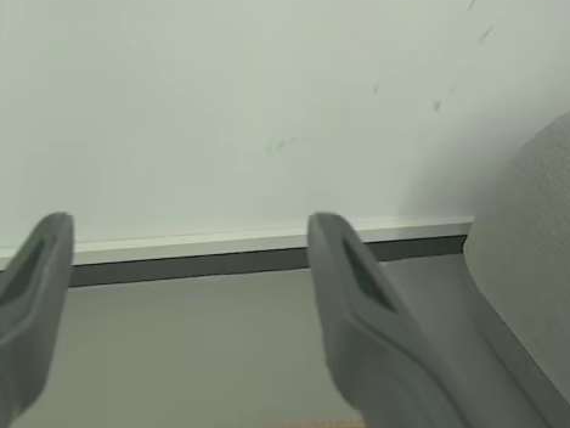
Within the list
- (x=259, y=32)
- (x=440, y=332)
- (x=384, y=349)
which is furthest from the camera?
(x=440, y=332)

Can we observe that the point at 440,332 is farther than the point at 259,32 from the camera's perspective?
Yes

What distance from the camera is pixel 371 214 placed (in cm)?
80.8

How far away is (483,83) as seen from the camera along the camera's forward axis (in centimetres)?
73.4

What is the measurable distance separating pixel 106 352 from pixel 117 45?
342 millimetres

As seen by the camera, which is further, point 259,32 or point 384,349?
point 259,32

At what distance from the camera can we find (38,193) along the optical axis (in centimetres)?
62.2

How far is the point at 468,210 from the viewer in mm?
861

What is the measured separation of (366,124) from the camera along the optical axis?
28.16 inches

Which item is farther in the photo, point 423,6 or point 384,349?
point 423,6

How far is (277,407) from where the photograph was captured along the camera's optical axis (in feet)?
2.135

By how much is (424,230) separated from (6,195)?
54.7 centimetres

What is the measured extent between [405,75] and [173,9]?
279mm

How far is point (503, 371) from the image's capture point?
28.89 inches

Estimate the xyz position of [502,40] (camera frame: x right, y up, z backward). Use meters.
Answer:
(0.243, 0.195, -0.705)

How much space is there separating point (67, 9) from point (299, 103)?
26.9 cm

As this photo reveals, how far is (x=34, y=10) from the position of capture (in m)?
0.508

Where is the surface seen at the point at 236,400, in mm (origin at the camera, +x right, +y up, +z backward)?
(-53, -206, -646)

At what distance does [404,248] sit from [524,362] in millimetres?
240

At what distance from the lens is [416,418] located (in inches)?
3.51

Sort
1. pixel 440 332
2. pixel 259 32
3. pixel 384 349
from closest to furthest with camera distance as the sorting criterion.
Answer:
pixel 384 349 → pixel 259 32 → pixel 440 332

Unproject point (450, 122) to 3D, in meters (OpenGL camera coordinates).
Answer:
(0.199, 0.112, -0.756)
